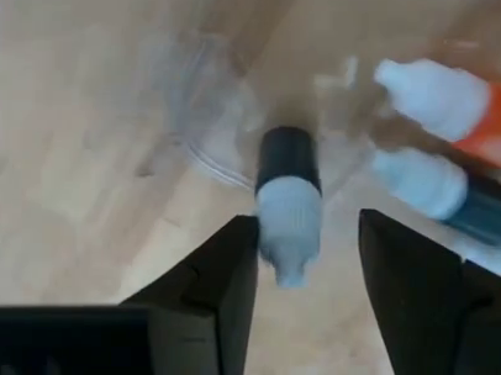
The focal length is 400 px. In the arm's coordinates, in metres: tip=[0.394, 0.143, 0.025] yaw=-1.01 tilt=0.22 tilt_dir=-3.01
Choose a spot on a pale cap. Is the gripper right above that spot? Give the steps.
Pale cap: at (286, 199)
Where the gripper would land: (310, 222)
Gap right in the image ≈ -0.006 m
Gap up in the image ≈ 0.011 m
Image right, in the arm's axes = (cos(yaw), sin(yaw)) = (cos(-1.01), sin(-1.01)) = (0.532, -0.847)
Image up, in the arm's axes = (-sin(yaw), cos(yaw)) = (0.847, 0.532)
Move = gap right × image right + gap up × image up = -0.006 × (0.532, -0.847) + 0.011 × (0.847, 0.532) = (0.006, 0.011) m
Target = tip + move = (0.394, 0.143) + (0.006, 0.011) = (0.400, 0.154) m
Length of the move = √(0.006² + 0.011²) = 0.013 m
Lined up (within 0.02 m)? 0.013 < 0.02, so yes
